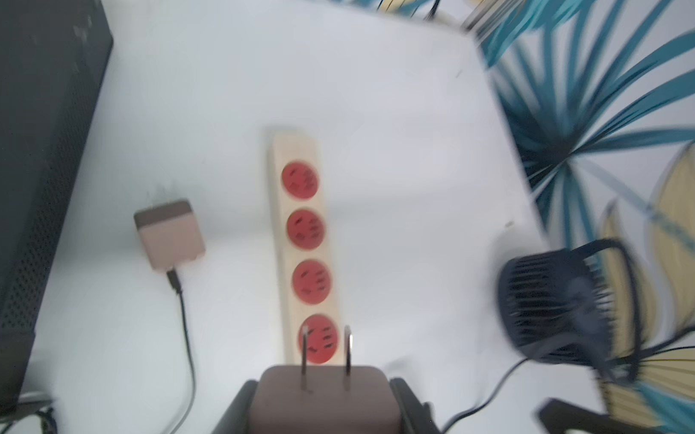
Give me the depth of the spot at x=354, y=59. 39.3 cm
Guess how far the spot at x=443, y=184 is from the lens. 40.3 cm
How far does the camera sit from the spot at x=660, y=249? 40.4 cm
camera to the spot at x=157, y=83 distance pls 26.3 cm
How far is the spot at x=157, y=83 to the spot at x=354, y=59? 24.3 cm
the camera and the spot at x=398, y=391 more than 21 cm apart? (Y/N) N
